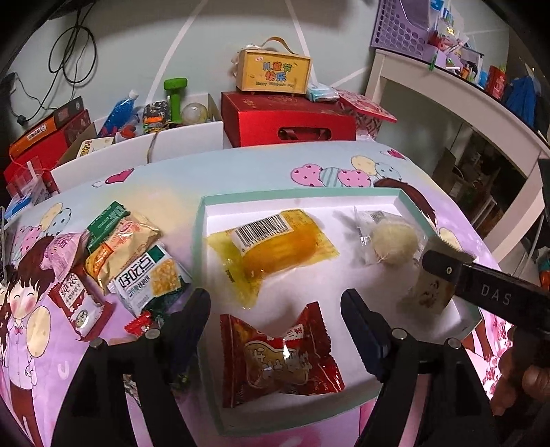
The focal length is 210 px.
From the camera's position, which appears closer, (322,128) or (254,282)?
(254,282)

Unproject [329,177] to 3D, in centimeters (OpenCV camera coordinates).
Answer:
(9.1, -9.8, 33.0)

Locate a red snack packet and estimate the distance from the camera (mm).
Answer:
(278, 354), 118 mm

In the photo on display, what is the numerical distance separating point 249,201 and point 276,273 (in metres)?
0.101

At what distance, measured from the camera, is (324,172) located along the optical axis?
1.105 feet

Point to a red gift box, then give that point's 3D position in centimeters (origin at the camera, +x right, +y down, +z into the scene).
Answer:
(285, 120), at (2.7, -26.7, 43.5)

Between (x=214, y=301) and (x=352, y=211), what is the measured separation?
0.209 meters

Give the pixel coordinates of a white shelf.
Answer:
(464, 103)

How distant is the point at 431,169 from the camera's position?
4.158ft

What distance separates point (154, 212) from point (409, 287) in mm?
327

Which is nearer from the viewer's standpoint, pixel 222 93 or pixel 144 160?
pixel 144 160

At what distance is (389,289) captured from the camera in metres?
0.201

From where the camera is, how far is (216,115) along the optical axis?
0.409m

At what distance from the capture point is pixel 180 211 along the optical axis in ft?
0.813

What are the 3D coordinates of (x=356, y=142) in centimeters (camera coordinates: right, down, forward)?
(19.6, -22.4, 43.8)

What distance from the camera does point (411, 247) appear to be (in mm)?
203

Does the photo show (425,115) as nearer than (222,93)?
No

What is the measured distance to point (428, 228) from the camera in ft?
0.785

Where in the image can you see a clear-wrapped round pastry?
[392, 241]

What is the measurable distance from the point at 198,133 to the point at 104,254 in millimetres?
293

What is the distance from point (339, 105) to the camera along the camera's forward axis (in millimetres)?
539

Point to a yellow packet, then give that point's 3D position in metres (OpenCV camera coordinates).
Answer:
(272, 248), at (-0.001, 0.009, 0.169)

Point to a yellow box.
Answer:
[272, 74]
